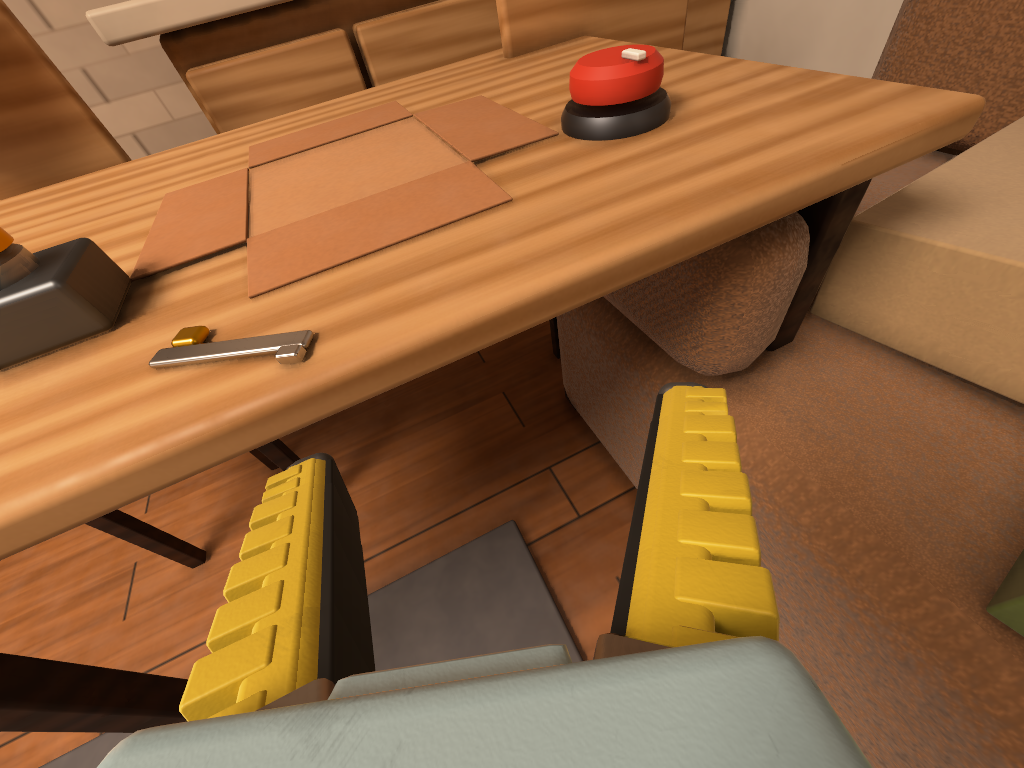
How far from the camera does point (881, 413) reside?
461 mm

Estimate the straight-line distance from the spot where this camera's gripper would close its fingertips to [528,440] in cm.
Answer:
90.9

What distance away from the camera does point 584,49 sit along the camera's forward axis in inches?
25.59

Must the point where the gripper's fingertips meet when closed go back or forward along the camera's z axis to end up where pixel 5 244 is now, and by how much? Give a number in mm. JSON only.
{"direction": "forward", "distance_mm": 137}

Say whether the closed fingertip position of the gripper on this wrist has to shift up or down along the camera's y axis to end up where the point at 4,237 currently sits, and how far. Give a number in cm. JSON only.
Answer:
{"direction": "up", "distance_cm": 12.4}

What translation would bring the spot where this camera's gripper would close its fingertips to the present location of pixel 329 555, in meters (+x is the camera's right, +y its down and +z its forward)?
(-0.036, 0.014, -0.049)

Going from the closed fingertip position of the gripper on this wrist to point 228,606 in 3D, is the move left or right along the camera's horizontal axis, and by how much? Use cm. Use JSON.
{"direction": "left", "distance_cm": 5.0}

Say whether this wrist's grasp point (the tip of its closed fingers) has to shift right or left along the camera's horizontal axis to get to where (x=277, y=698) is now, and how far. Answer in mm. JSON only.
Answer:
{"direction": "left", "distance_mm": 30}

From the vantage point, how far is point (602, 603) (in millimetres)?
771

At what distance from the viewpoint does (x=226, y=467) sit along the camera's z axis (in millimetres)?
1141

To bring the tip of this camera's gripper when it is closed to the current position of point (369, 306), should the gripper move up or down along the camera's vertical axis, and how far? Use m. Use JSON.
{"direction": "up", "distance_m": 0.076}

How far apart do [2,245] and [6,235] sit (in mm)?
12

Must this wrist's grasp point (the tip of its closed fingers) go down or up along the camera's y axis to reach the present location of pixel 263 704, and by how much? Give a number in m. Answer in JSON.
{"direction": "down", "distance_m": 0.022}

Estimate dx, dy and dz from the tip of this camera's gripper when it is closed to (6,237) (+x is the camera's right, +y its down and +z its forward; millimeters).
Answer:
(-343, -125, 140)

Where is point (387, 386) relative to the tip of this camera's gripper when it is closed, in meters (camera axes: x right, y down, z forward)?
(-0.074, -0.023, 0.117)

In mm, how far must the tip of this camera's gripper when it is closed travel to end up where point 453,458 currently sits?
927

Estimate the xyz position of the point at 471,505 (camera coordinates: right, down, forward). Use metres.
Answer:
(-0.095, 0.284, 0.946)

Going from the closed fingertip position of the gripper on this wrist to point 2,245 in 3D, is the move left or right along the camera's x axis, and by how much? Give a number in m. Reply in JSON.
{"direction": "left", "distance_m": 0.340}
